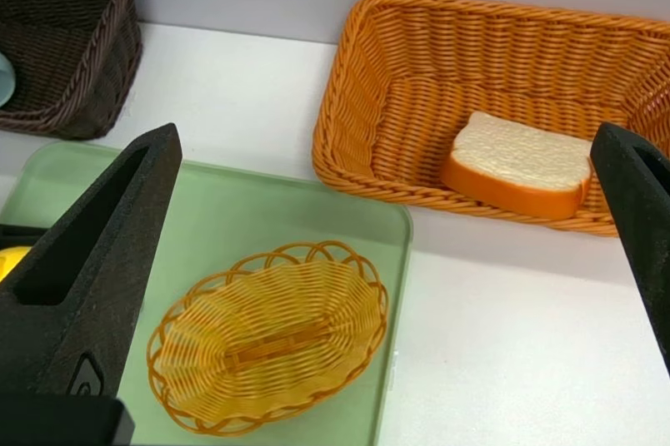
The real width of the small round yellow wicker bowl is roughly 116 millimetres.
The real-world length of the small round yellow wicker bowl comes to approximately 181 millimetres.
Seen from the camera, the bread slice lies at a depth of 393 millimetres.
